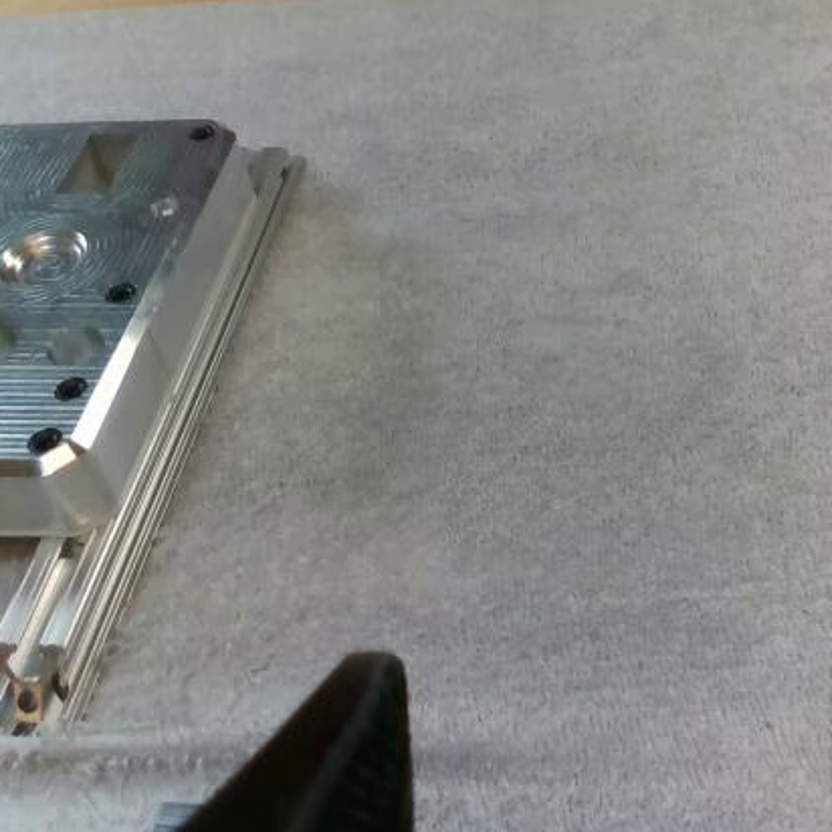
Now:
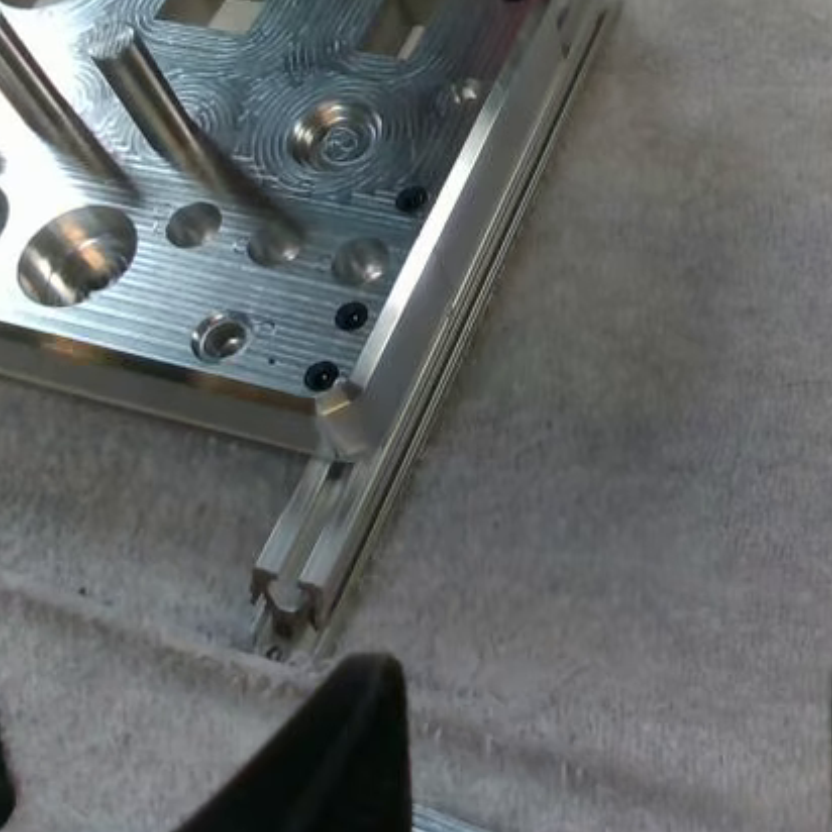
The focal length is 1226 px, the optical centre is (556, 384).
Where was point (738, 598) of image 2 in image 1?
[475, 586]
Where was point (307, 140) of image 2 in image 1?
[16, 266]
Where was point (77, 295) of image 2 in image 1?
out of view
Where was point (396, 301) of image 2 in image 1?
[115, 369]
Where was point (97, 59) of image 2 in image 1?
out of view
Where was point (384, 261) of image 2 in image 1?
[100, 343]
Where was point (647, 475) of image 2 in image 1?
[378, 506]
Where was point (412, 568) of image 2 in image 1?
[158, 630]
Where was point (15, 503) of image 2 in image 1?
out of view
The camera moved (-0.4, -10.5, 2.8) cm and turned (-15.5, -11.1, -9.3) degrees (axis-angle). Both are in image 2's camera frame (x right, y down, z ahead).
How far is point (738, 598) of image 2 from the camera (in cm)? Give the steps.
Same point in image 1: (475, 586)
Lens distortion: small
Without the rotation = (475, 586) rotated by (15.5, 11.1, 9.3) degrees = (709, 256)
Parallax in y = 256 - 598 = -342 px
Pixels from centre = 256 - 384 = -128 px
Depth = (focal length * move down - pixels from centre * move ahead) / parallax = (1226 * (-10.5) - (-128) * 2.8) / (-342) = (-12873 - (-358.4)) / (-342) = -12514.6 / (-342) = 36.6 cm
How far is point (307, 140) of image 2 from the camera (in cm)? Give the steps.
Same point in image 1: (16, 266)
Lens distortion: small
Without the rotation = (16, 266) rotated by (15.5, 11.1, 9.3) degrees = (305, -137)
Parallax in y = -137 - 140 = -277 px
Pixels from centre = -137 - 384 = -521 px
Depth = (focal length * move down - pixels from centre * move ahead) / parallax = (1226 * (-10.5) - (-521) * 2.8) / (-277) = (-12873 - (-1458.8)) / (-277) = -11414.2 / (-277) = 41.2 cm
